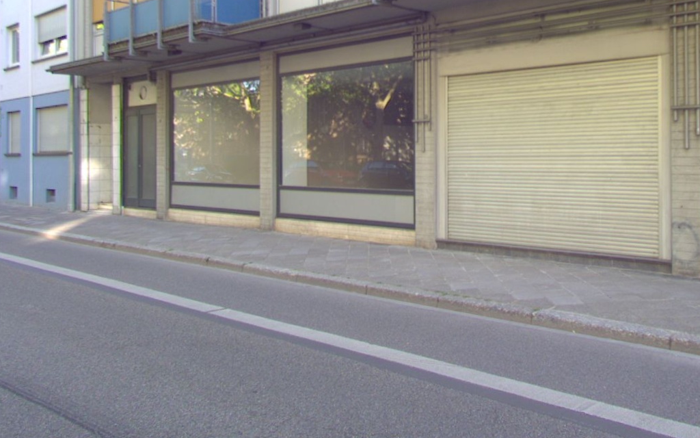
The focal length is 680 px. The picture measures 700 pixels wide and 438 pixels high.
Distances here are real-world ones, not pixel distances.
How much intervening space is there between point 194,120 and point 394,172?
23.6 ft

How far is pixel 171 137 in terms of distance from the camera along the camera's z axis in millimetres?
15943

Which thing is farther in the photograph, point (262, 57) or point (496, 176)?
point (262, 57)

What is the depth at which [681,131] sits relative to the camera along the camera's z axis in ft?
25.0

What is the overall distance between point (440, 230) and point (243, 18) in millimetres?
5672

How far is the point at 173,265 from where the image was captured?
35.7 ft

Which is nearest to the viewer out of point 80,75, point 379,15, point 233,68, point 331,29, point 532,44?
point 532,44

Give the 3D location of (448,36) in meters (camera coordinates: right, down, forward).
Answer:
(1.47, -2.63, 9.89)

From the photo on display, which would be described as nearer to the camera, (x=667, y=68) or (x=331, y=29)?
(x=667, y=68)

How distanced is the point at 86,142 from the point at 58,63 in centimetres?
291

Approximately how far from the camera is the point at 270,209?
524 inches

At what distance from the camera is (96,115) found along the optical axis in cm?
1898

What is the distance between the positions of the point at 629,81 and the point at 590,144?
3.04 ft

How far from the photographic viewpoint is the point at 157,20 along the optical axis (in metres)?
13.1

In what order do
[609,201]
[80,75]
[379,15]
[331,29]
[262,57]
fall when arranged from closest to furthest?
1. [609,201]
2. [379,15]
3. [331,29]
4. [262,57]
5. [80,75]

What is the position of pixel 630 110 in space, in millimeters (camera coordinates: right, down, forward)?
(3499, -1298, 8163)

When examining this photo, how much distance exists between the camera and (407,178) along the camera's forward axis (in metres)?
22.0

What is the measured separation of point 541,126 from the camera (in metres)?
9.06

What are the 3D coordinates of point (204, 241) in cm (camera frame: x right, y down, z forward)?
(-258, 37, 1257)

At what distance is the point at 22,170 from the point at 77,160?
4.18 metres

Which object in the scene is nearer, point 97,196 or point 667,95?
point 667,95

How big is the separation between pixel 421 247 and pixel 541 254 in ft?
6.86

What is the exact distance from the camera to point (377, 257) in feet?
32.4
